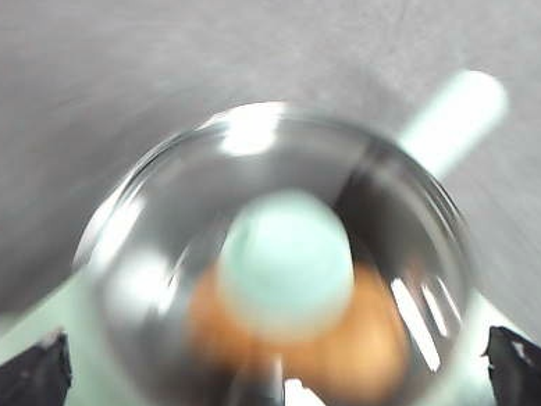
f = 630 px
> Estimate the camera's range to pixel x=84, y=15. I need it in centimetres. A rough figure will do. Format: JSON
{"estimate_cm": 47}
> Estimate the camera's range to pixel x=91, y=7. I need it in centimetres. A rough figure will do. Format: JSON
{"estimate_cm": 47}
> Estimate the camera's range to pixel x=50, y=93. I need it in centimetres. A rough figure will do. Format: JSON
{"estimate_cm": 44}
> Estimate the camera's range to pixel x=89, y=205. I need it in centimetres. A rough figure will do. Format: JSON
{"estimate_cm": 41}
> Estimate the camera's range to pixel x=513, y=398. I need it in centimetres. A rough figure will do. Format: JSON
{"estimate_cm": 11}
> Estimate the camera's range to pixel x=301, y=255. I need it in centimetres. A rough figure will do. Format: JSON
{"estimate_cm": 21}
